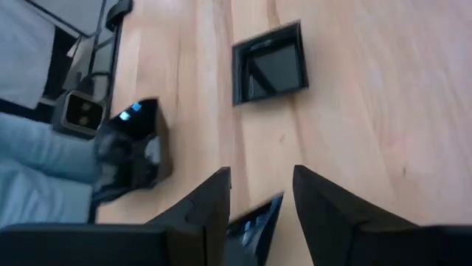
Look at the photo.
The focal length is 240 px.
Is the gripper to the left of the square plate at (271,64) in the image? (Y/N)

Y

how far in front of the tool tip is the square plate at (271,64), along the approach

4.4 inches

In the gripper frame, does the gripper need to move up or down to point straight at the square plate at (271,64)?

up

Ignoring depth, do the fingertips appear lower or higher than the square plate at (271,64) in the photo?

lower

